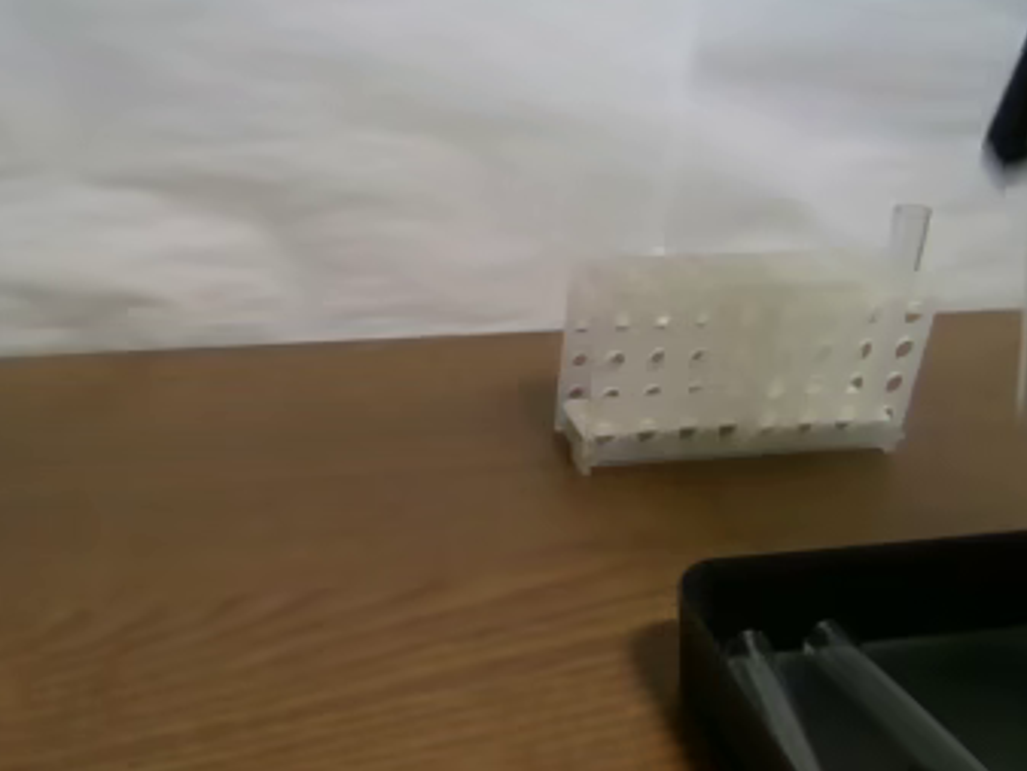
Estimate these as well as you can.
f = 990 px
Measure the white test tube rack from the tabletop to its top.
I'd say 0.094 meters.

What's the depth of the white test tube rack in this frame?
That's 0.472 meters.

